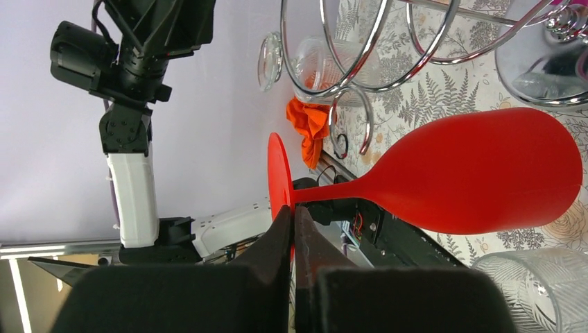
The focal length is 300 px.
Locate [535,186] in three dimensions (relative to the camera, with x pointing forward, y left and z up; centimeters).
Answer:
(15.1, -12.2, -0.9)

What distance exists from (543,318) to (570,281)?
0.095 feet

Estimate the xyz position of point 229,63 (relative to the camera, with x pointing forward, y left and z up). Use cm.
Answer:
(75.9, 17.2, 27.0)

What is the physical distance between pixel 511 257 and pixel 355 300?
0.770ft

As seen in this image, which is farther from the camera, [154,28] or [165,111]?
[165,111]

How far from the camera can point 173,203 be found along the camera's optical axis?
2.781 ft

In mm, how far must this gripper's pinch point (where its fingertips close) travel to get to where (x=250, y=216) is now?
423

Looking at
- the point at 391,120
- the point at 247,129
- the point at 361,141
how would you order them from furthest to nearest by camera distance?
the point at 247,129 → the point at 361,141 → the point at 391,120

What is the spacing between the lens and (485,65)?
1.156ft

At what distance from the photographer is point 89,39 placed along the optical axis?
0.362m

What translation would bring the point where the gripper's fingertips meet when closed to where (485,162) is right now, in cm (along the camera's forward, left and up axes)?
(0.5, -9.9, 2.2)

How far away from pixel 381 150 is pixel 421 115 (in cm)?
11.9

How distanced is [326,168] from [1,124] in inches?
30.05

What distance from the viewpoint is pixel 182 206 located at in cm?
85.8

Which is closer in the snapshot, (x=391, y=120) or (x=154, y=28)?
(x=154, y=28)

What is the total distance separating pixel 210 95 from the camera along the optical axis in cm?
77.4

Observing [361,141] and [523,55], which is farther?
[361,141]

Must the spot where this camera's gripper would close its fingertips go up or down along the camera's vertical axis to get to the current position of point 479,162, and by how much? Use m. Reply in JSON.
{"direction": "up", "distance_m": 0.022}

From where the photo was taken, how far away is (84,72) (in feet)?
1.213

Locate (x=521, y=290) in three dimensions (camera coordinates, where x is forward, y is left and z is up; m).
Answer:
(0.202, -0.153, -0.082)

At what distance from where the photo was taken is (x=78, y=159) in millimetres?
742

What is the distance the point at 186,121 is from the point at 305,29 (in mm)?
394

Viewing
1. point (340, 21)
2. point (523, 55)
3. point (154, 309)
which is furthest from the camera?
point (340, 21)

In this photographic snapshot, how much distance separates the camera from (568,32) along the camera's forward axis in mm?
256

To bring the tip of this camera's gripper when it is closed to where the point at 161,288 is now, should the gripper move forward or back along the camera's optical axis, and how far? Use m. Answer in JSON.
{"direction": "back", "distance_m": 0.118}

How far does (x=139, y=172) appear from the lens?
17.57 inches

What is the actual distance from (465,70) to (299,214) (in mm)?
365
